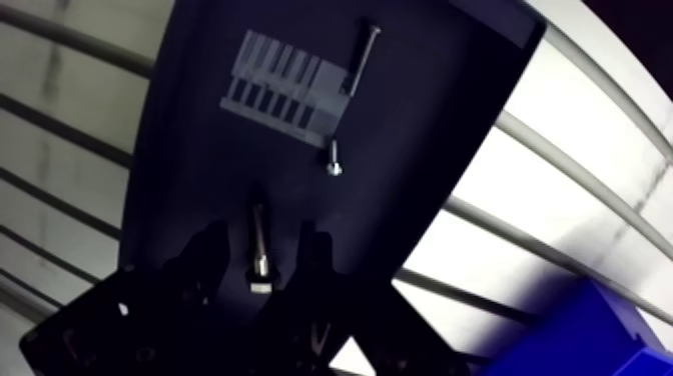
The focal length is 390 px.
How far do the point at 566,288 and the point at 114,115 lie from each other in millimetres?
290

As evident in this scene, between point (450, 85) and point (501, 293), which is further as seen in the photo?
point (501, 293)

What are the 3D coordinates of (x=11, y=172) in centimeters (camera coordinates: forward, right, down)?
(17.9, -20.3, -1.6)

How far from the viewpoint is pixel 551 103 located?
161 mm

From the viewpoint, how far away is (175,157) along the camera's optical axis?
0.168m

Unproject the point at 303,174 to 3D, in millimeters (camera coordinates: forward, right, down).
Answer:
(173, -13, -11)

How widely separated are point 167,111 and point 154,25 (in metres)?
0.040

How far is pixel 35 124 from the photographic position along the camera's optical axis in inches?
6.47

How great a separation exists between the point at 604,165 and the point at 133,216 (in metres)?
0.250

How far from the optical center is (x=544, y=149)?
0.178 m

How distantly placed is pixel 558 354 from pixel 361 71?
0.212m

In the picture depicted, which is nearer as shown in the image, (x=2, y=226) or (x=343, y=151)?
(x=343, y=151)

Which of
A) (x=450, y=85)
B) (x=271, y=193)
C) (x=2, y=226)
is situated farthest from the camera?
(x=2, y=226)

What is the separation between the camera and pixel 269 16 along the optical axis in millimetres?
139

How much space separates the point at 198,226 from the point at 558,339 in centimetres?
23.3

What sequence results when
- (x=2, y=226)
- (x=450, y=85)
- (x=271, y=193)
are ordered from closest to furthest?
(x=450, y=85) < (x=271, y=193) < (x=2, y=226)

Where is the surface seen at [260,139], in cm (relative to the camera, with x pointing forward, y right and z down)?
(16.5, -3.1, -2.6)

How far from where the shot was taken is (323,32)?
14.3 centimetres

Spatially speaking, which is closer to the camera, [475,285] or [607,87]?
[607,87]

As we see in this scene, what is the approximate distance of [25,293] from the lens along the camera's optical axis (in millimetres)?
228

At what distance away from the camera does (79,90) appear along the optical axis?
156mm

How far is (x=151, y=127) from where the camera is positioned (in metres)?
0.145
